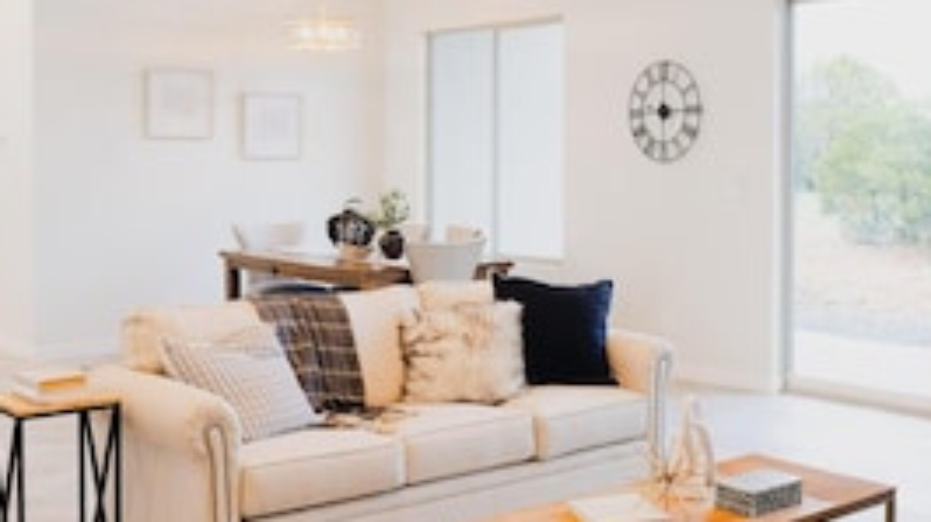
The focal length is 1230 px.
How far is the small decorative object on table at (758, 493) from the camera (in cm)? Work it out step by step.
Edge pixels: (714, 499), (803, 484)
Actual span ≈ 25.4 cm
Span in pixels = √((803 − 714)² + (499 − 484)²) = 90 px
Distance = focal length × actual span ÷ span in pixels = 1230 × 25.4 ÷ 90 = 347.1 cm
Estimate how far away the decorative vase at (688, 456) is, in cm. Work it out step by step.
Edge pixels: (696, 396), (689, 502)
Actual span ≈ 31.1 cm
Span in pixels = √((696 − 689)² + (502 − 396)²) = 106 px
Distance = focal length × actual span ÷ span in pixels = 1230 × 31.1 ÷ 106 = 360.9 cm
